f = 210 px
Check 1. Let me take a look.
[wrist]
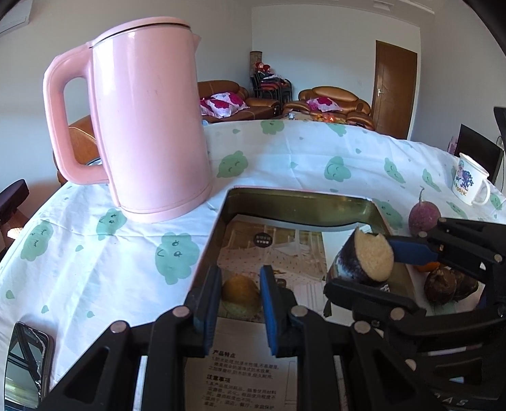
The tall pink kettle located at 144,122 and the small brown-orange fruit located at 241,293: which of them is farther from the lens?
tall pink kettle

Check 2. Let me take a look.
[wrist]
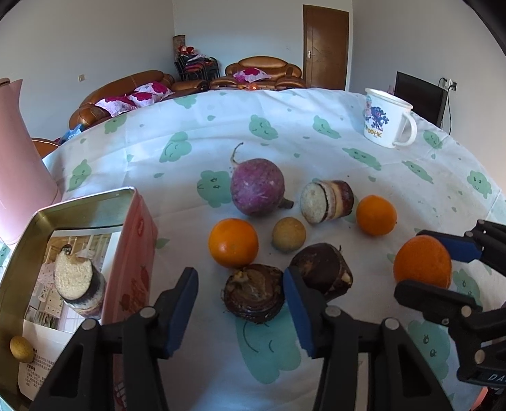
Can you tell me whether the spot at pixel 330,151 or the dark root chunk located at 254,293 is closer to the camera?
dark root chunk located at 254,293

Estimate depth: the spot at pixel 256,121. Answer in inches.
13.5

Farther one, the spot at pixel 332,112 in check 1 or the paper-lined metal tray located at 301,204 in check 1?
spot at pixel 332,112 in check 1

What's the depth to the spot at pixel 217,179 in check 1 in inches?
12.1

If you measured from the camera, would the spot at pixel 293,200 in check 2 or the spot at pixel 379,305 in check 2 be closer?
spot at pixel 379,305 in check 2

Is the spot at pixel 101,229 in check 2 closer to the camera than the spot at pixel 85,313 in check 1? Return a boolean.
false

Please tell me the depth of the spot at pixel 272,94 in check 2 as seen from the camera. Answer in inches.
14.3

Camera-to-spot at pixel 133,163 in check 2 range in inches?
10.7

